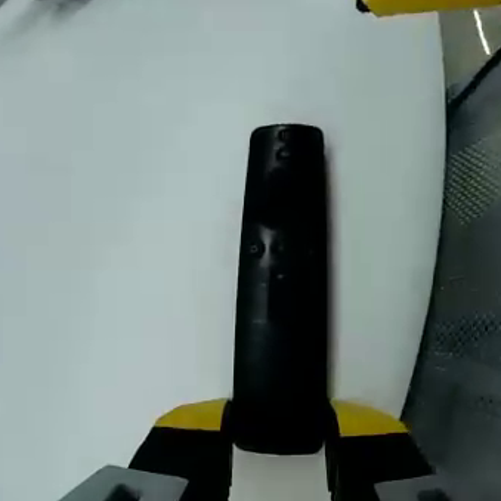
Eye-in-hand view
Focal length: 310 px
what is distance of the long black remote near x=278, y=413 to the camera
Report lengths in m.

About 0.105 meters.

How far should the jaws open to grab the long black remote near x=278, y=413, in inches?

About 1.4 inches.

